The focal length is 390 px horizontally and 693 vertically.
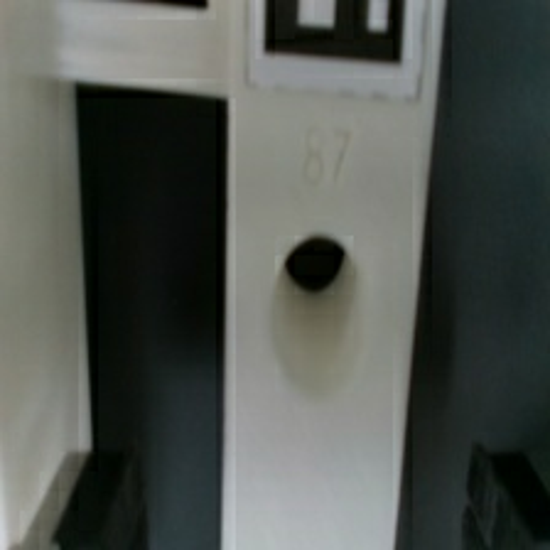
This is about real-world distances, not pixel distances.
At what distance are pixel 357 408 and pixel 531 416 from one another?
0.06 metres

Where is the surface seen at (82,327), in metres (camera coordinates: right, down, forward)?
(-0.049, 0.008, 0.096)

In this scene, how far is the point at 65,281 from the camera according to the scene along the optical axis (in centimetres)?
8.8

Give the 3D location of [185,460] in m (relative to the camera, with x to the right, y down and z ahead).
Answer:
(-0.025, 0.028, 0.104)

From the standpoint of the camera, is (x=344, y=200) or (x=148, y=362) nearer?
(x=344, y=200)

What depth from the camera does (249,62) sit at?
0.06 metres

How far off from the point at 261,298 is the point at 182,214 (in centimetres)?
3.5

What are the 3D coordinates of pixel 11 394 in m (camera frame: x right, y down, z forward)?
(-0.051, 0.013, 0.074)

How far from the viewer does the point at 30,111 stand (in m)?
0.07

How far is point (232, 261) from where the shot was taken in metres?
0.07

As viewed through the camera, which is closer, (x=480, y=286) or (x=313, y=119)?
(x=313, y=119)

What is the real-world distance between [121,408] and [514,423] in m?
0.10

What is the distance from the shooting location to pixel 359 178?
0.06 metres

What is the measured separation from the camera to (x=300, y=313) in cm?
8.2

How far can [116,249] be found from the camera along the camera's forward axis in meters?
0.10

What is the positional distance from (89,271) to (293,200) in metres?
0.06

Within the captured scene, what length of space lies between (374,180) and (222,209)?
0.134 ft

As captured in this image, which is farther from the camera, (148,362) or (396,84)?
(148,362)

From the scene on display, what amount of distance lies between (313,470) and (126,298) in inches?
2.14

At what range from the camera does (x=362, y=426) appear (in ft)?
0.22

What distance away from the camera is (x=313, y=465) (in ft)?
0.23
